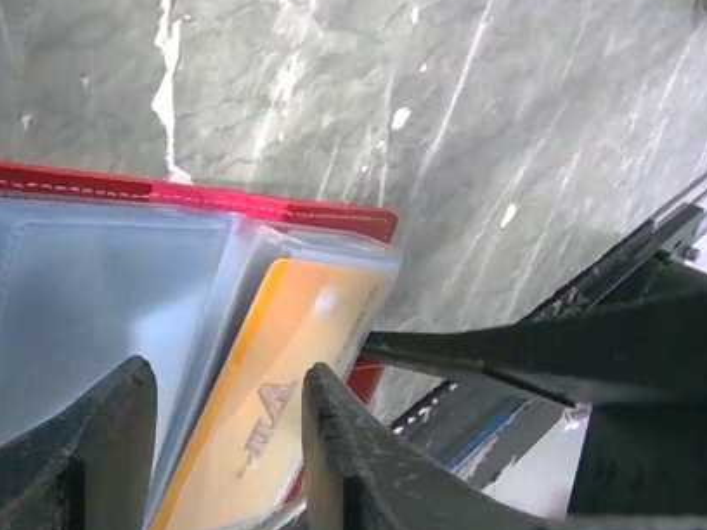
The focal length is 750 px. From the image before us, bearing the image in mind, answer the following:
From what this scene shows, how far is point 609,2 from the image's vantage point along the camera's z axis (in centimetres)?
30.4

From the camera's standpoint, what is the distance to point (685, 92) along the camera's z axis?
440 mm

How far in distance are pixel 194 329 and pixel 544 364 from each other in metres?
0.085

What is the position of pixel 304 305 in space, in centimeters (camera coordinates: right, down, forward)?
(-1.3, 1.0, 18.9)

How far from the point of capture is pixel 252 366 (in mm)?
184

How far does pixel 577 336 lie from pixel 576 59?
154 mm

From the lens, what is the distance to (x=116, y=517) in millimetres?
105

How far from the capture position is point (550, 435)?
1.701 feet

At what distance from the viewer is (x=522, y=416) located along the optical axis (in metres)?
0.436

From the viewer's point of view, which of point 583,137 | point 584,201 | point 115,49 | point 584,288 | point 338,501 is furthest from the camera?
point 584,288

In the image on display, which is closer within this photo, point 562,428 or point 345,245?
point 345,245

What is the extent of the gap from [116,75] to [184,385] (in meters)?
0.073

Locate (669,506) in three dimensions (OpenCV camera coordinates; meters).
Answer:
(0.071, 0.055, 0.179)

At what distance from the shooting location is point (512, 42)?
0.830 ft

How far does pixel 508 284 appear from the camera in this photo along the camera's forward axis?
34.7cm

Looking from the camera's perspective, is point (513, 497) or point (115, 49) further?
point (513, 497)

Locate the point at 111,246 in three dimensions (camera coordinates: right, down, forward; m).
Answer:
(-0.047, -0.004, 0.142)

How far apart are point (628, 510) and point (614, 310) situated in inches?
2.27

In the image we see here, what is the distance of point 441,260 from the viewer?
0.279 metres

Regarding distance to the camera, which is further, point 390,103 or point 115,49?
point 390,103

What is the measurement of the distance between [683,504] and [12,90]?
163mm

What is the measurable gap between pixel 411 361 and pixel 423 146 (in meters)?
0.067

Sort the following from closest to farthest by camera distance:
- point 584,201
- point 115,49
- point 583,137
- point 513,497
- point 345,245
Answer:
point 115,49
point 345,245
point 583,137
point 584,201
point 513,497
